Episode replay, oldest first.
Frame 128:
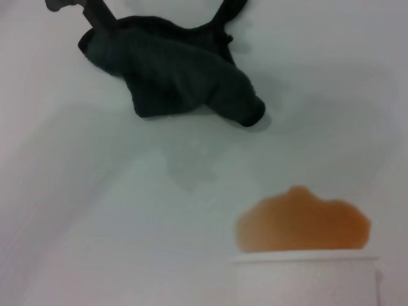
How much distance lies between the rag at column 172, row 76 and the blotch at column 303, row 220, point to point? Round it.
13 centimeters
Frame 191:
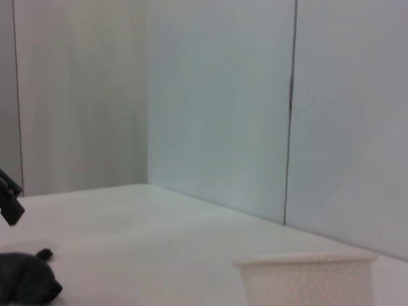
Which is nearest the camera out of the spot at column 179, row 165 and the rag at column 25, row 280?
The rag at column 25, row 280
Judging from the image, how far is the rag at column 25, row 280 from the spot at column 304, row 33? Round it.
44 centimeters
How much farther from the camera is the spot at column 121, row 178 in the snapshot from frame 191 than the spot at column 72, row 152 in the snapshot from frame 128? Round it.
95 centimeters
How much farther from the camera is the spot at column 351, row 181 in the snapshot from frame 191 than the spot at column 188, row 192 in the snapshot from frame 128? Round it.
24 centimeters
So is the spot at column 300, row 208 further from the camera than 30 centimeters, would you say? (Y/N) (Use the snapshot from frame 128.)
N
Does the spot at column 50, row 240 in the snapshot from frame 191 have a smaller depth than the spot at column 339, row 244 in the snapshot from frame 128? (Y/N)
N
